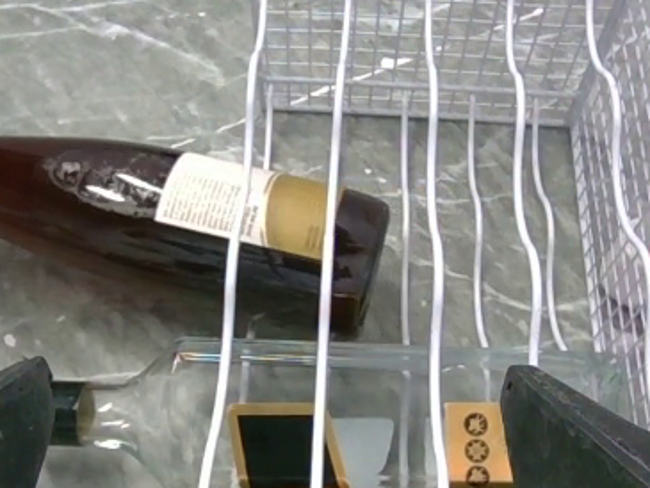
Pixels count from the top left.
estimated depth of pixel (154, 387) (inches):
12.9
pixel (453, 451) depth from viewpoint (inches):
12.1
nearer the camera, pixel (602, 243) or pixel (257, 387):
pixel (257, 387)
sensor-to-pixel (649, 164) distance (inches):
14.6
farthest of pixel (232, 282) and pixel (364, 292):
pixel (364, 292)
